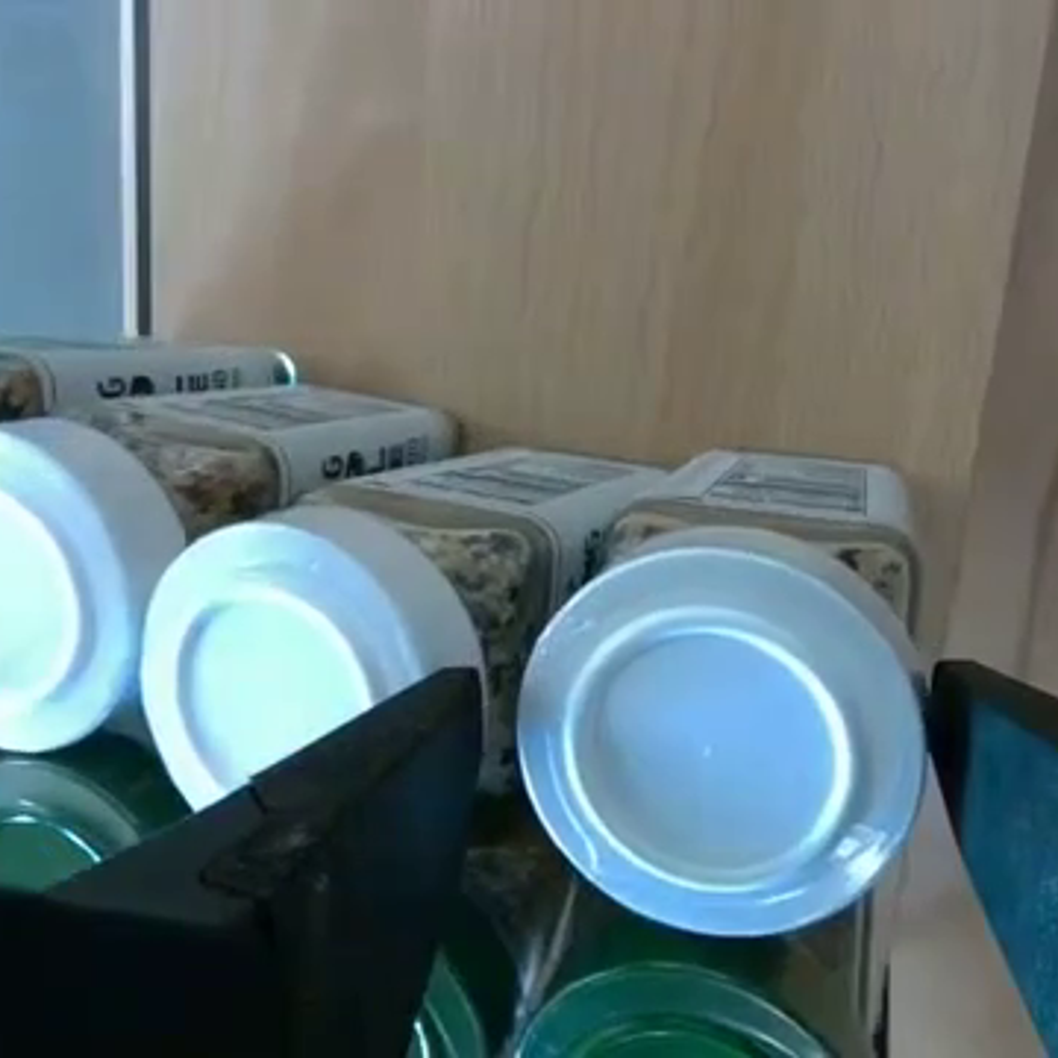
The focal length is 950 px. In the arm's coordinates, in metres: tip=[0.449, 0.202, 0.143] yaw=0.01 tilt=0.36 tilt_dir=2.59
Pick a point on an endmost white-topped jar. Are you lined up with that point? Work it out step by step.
Endmost white-topped jar: at (715, 733)
Where the gripper would land: (702, 702)
Gap right in the picture ≈ 0.004 m
Gap up in the picture ≈ 0.001 m
Picture right, in the arm's axes = (cos(yaw), sin(yaw)) = (cos(0.01), sin(0.01)) = (1.000, 0.010)
Picture up, in the arm's axes = (-sin(yaw), cos(yaw)) = (-0.010, 1.000)
Move = gap right × picture right + gap up × picture up = 0.004 × (1.000, 0.010) + 0.001 × (-0.010, 1.000) = (0.004, 0.001) m
Target = tip + move = (0.449, 0.202) + (0.004, 0.001) = (0.453, 0.203) m
Length of the move = √(0.004² + 0.001²) = 0.004 m
Lined up (within 0.02 m)? 0.004 < 0.02, so yes
